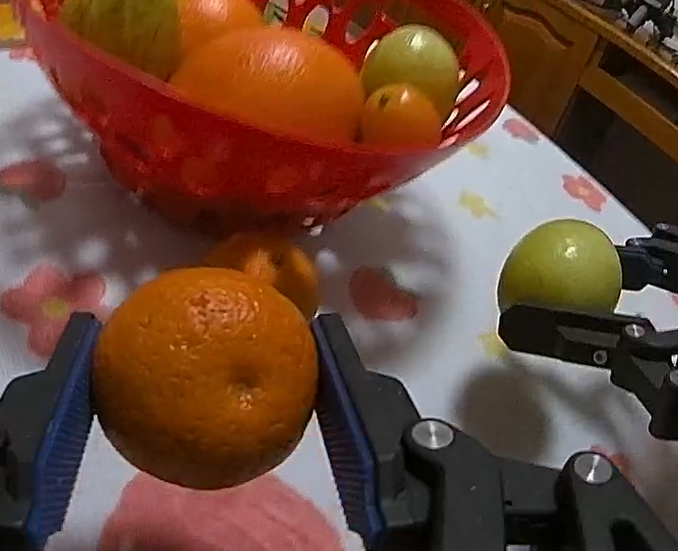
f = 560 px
[request] I'd like to know which is nearer the camera: the surface at (21,227) or the surface at (116,386).
[reply] surface at (116,386)
[request] From the camera, how far is the surface at (80,154)? Use inches. A rough figure will do.
[reply] 10
[request] At what distance from the camera does the surface at (130,61) appear? Use inches. A rough figure will do.
[reply] 7
[request] How far does the surface at (19,462) lie from the point of view of this shot? Use inches. A rough figure will do.
[reply] 3
[request] What's the range from the camera to the surface at (512,449)? Use inches. A rough figure will do.
[reply] 9
[request] What is the depth value of the surface at (541,334)? Use inches. A rough figure will do.
[reply] 7
